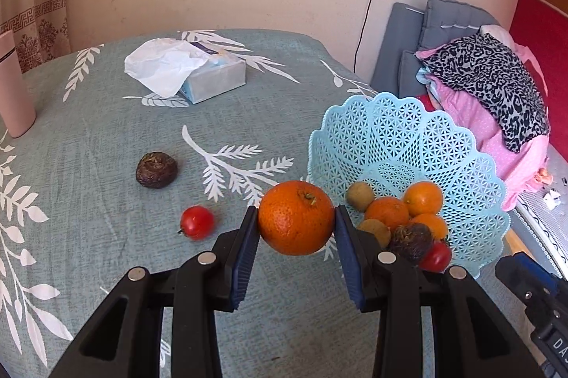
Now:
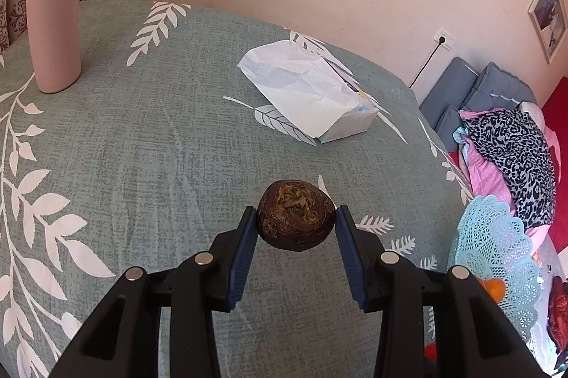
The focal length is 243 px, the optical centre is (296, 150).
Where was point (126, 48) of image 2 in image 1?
[62, 90]
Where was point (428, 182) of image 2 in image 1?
[322, 108]
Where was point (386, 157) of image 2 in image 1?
[264, 97]
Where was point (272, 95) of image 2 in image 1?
[149, 82]
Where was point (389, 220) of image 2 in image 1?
[257, 147]
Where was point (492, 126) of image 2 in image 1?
[453, 56]
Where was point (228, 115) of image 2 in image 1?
[123, 107]
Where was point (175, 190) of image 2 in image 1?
[84, 160]
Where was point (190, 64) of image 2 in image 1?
[102, 85]
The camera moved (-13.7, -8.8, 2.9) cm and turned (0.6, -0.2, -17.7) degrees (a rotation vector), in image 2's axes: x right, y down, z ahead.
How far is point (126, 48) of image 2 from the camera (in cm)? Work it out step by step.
In image 1: (62, 90)
Lens distortion: too large to triangulate
Depth by eye ≈ 23.4 cm
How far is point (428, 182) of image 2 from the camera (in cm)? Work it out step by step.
In image 1: (322, 108)
Lens distortion: too large to triangulate
Depth by eye ≈ 31.0 cm
